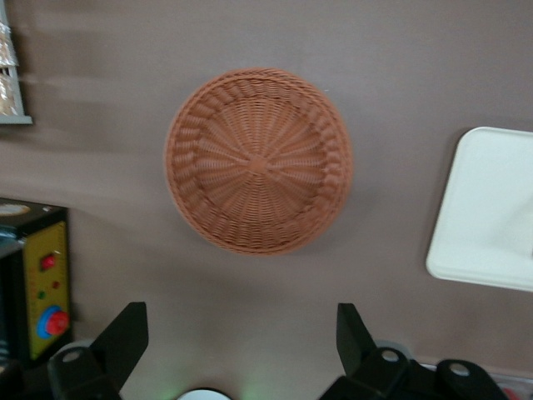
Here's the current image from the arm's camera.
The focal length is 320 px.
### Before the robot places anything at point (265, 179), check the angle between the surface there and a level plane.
About 1 deg

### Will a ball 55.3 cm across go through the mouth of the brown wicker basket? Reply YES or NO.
NO

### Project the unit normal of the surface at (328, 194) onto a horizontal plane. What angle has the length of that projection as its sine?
About 55 deg

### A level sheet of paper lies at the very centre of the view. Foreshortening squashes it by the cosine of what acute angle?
About 15 deg

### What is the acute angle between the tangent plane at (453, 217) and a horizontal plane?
About 0 deg

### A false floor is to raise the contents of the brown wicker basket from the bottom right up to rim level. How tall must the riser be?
About 4.8 cm

